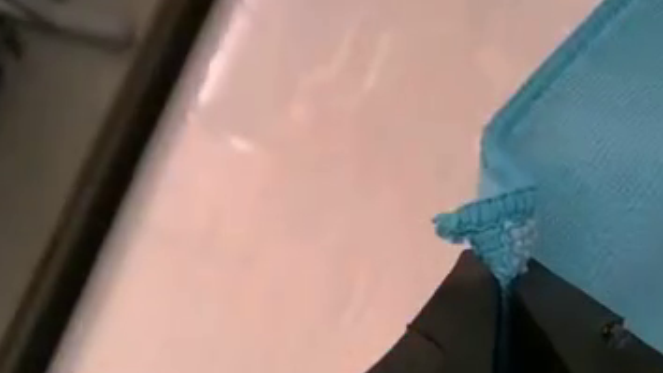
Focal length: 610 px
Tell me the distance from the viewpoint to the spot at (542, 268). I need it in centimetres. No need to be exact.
9 centimetres

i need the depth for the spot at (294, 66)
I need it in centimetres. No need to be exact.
31 centimetres

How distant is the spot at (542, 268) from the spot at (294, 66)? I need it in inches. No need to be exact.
9 inches

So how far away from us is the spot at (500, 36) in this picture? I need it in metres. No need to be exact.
0.25 metres

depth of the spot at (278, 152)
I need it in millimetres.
302 millimetres

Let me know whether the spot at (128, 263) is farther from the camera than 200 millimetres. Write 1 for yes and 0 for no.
1

